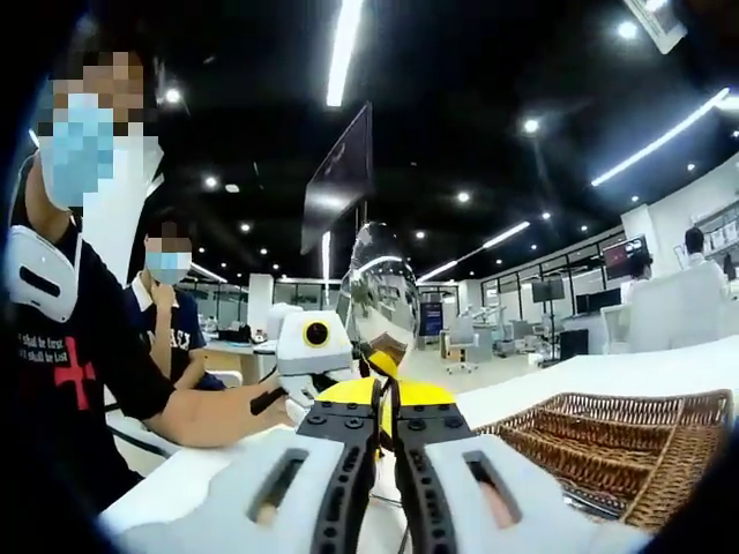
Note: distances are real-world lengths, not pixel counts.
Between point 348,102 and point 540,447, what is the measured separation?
2541 millimetres

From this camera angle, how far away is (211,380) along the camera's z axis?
70.0 centimetres

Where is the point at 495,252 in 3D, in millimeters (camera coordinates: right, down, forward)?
(2698, -386, 5422)

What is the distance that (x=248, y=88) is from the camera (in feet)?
5.046

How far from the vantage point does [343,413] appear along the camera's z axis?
0.072 metres

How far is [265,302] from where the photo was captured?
5441 mm

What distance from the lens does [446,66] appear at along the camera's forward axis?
150.8 cm

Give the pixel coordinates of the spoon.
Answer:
(378, 298)

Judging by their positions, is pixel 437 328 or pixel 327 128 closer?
pixel 327 128

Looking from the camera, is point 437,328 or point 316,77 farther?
point 437,328

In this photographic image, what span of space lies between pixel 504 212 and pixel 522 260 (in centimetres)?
204.8

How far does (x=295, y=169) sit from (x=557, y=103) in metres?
3.179

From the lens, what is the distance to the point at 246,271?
216.62 inches

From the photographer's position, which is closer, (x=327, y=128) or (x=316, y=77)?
(x=316, y=77)

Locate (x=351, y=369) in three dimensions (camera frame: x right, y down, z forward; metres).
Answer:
(-0.032, 0.103, 0.232)

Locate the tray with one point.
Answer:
[613, 443]

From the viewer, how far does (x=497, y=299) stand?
5515mm

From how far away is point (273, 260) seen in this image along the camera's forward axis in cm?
547.4

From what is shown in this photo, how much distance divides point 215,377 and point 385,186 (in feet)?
10.149
